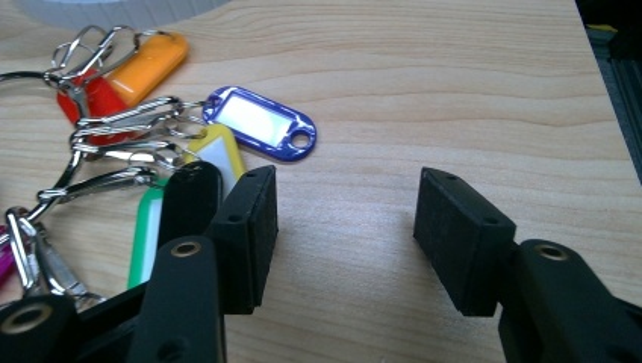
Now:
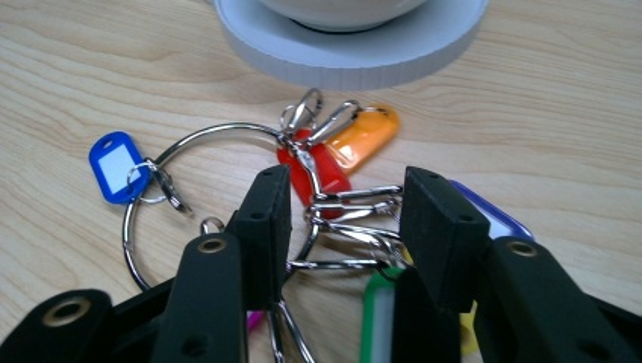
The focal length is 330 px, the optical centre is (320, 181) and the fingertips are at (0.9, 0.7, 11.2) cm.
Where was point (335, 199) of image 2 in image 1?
[102, 124]
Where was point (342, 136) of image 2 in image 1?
[126, 68]
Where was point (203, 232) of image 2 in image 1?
out of view
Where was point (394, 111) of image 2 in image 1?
[185, 36]
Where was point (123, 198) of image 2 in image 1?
out of view
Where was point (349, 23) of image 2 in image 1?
out of view
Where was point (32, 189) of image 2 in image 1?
out of view
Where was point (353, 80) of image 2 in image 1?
[143, 15]
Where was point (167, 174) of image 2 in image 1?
out of view
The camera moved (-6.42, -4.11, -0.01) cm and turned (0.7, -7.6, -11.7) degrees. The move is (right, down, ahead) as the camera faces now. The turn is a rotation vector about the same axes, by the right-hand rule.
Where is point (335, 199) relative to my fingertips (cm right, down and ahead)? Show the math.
Same point in image 1: (102, 124)
Lens distortion: small
Corrected for the turn = (102, 124) rotated by (-0.7, 7.6, 11.7) degrees = (174, 96)
Parallax in x = 174 - 335 = -161 px
Pixels from centre = 174 - 320 = -146 px
Depth = (focal length × move right - pixels from centre × move ahead) / parallax = (330 × (-6.42) - (-146) × (-0.01)) / (-161) = (-2118.6 - 1.46) / (-161) = -2120.06 / (-161) = 13.2 cm
Right of the camera = (x - centre x) × depth / focal length = (335 - 320) × 13.2 / 330 = 0.6 cm
Down from the camera = (y - centre y) × depth / focal length = (199 - 181) × 13.2 / 330 = 0.7 cm
Offset = (right, down, depth) - fingertips = (0.6, 0.7, 13.2) - (0.9, 0.7, 11.2) = (-0.3, 0.0, 2.0) cm
If I closed now, would that point be between the fingertips? no
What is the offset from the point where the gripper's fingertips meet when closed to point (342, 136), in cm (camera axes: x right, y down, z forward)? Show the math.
Same point in image 1: (126, 68)
Lens distortion: small
Corrected for the turn = (126, 68) rotated by (-0.7, 7.6, 11.7) degrees = (205, 49)
Parallax in x = 205 - 342 = -137 px
Pixels from centre = 205 - 320 = -115 px
Depth = (focal length × move right - pixels from centre × move ahead) / parallax = (330 × (-6.42) - (-115) × (-0.01)) / (-137) = (-2118.6 - 1.15) / (-137) = -2119.75 / (-137) = 15.5 cm
Right of the camera = (x - centre x) × depth / focal length = (342 - 320) × 15.5 / 330 = 1.0 cm
Down from the camera = (y - centre y) × depth / focal length = (136 - 181) × 15.5 / 330 = -2.1 cm
Offset = (right, down, depth) - fingertips = (1.0, -2.1, 15.5) - (0.9, 0.7, 11.2) = (0.1, -2.8, 4.3) cm
If I closed now, would that point be between the fingertips? no
